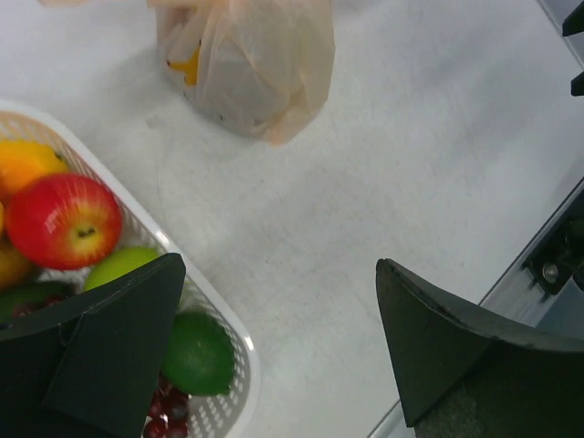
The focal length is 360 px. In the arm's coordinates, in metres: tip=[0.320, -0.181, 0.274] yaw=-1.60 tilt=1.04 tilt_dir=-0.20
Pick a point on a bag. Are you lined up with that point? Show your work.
Bag: at (250, 61)
Where the gripper would land if it went straight down: (220, 267)
Error right in the image: about 0.010 m
Error up in the image: about 0.179 m
Image right, in the arm's axes = (cos(yaw), sin(yaw)) = (cos(-1.60), sin(-1.60)) = (-0.029, -1.000)
Image up, in the arm's axes = (-sin(yaw), cos(yaw)) = (1.000, -0.029)
Move = error right * image right + error up * image up = 0.010 * (-0.029, -1.000) + 0.179 * (1.000, -0.029) = (0.179, -0.015) m
Target = tip + move = (0.320, -0.181) + (0.179, -0.015) = (0.499, -0.196) m
Length of the move = sqrt(0.179^2 + (-0.015)^2) = 0.180 m
Lined up (within 0.02 m)? 0.180 >= 0.02, so no
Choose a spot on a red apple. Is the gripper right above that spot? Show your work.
Red apple: at (64, 219)
Where the gripper would land if it went straight down: (220, 267)
Error right in the image: about -0.128 m
Error up in the image: about 0.033 m
Image right, in the arm's axes = (cos(yaw), sin(yaw)) = (cos(-1.60), sin(-1.60)) = (-0.029, -1.000)
Image up, in the arm's axes = (-sin(yaw), cos(yaw)) = (1.000, -0.029)
Move = error right * image right + error up * image up = -0.128 * (-0.029, -1.000) + 0.033 * (1.000, -0.029) = (0.037, 0.127) m
Target = tip + move = (0.320, -0.181) + (0.037, 0.127) = (0.357, -0.054) m
Length of the move = sqrt(0.037^2 + 0.127^2) = 0.132 m
Lined up (within 0.02 m)? 0.132 >= 0.02, so no
